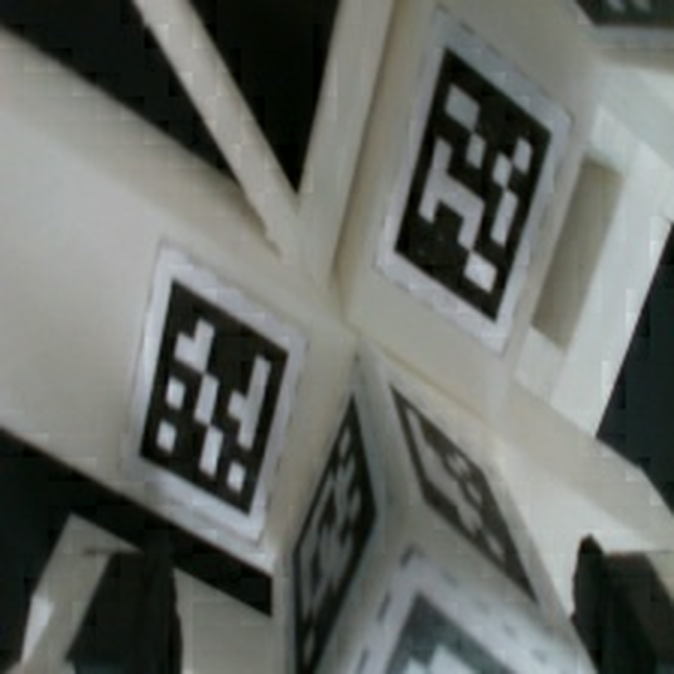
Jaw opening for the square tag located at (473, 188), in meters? It measures about 0.024 meters.
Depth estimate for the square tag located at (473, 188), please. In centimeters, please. The camera is 7.8 centimeters from the square tag located at (473, 188).
